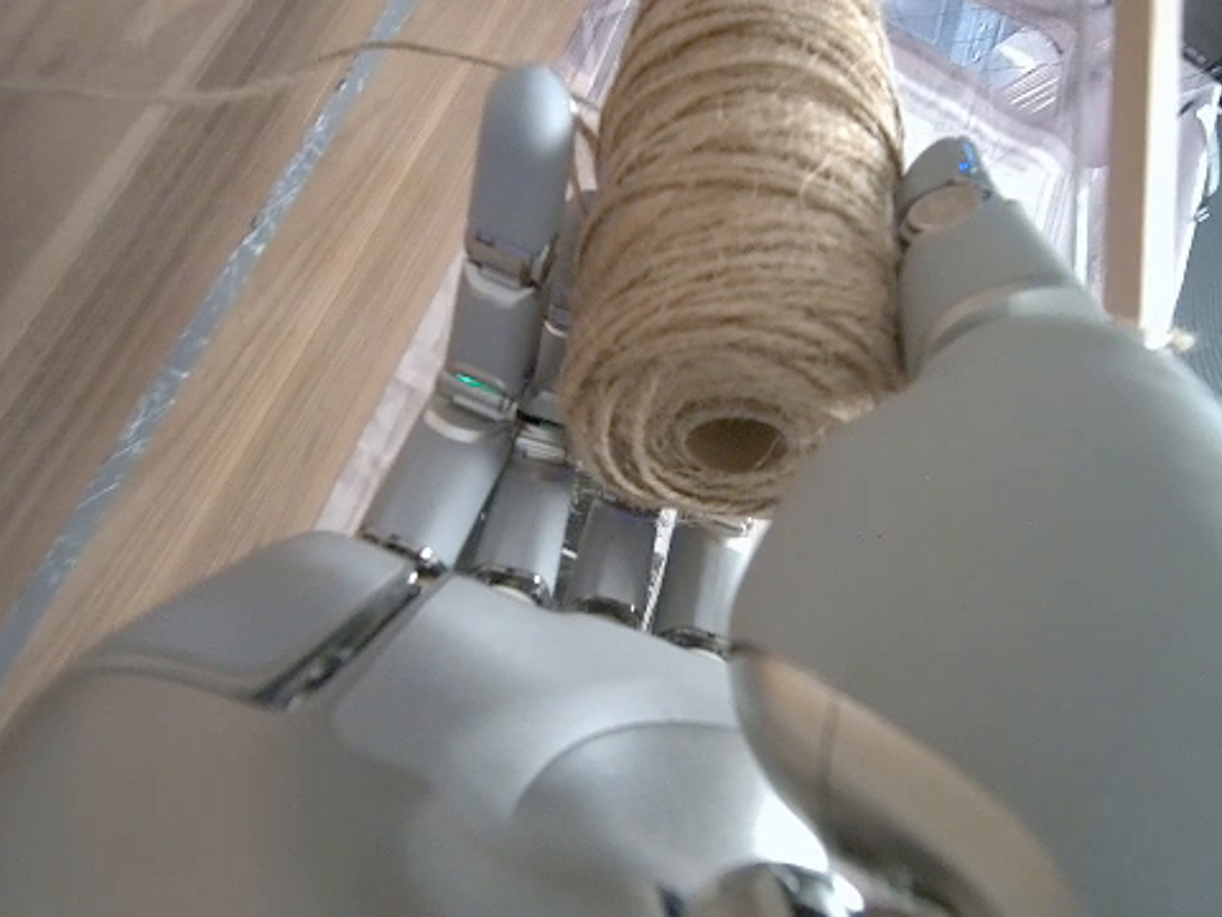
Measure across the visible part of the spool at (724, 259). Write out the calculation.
Real size ≈ 5.1 cm
Opposite edges: (579, 259), (897, 259)
Apparent size = 897 - 579 = 318 px
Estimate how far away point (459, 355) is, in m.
0.102
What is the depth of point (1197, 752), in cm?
4.0
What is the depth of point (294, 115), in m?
0.266
